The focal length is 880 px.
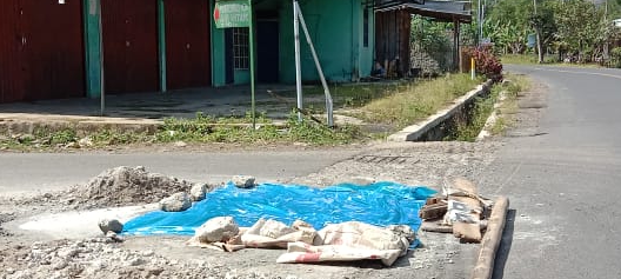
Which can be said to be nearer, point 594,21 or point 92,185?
point 92,185

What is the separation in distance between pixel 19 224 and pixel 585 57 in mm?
66093

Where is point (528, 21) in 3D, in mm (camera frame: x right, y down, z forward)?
(18639, -10036, 78025)

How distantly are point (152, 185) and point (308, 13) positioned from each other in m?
22.3

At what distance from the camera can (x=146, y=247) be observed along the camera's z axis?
6344 mm

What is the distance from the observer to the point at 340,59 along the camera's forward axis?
99.1 feet

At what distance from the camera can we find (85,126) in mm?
13997

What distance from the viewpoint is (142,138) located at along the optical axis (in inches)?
544

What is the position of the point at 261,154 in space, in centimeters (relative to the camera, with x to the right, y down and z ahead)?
(-68, 21, 1227)

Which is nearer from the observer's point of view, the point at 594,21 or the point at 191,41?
the point at 191,41

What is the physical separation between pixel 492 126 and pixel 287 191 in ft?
29.3

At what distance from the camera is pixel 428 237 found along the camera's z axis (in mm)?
6903

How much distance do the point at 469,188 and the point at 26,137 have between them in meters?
8.28

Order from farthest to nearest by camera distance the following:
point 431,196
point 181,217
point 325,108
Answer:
point 325,108
point 431,196
point 181,217

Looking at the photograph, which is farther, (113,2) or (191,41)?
(191,41)

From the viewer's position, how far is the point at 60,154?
490 inches

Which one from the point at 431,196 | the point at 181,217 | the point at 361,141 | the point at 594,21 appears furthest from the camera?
the point at 594,21

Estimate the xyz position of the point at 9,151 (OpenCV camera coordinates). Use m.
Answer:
(-4.50, 0.17, 12.97)

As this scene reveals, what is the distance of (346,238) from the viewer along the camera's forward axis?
6259mm

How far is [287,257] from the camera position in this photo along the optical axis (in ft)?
19.7

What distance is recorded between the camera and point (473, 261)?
20.1ft

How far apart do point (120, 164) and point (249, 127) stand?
3.17 metres

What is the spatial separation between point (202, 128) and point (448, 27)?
126ft
